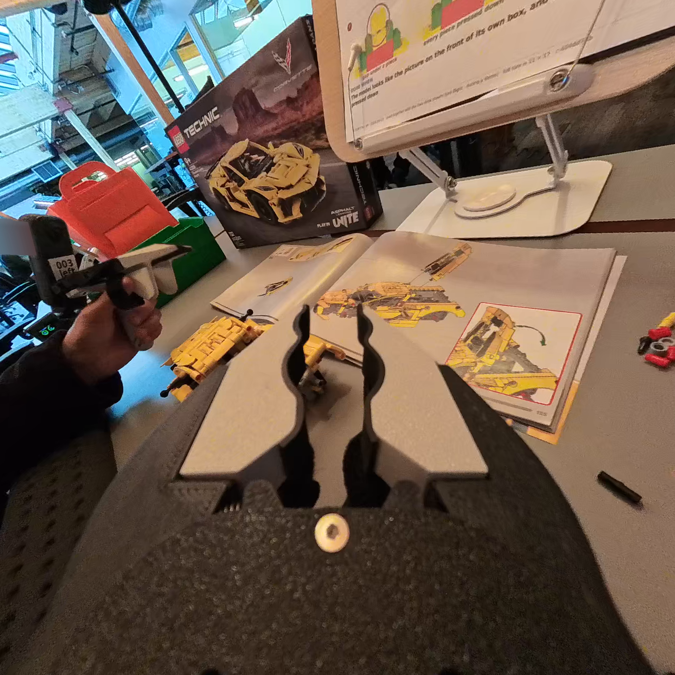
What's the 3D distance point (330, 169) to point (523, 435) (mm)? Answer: It's about 435 millimetres.
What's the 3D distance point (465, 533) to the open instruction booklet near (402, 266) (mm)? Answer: It's about 318 millimetres.
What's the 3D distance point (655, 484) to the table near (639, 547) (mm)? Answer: It's about 32 millimetres.
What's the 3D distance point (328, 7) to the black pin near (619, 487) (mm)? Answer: It's about 496 millimetres.
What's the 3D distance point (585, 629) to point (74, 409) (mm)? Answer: It's about 492 millimetres.
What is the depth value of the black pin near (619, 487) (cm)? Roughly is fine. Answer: 14 centimetres.
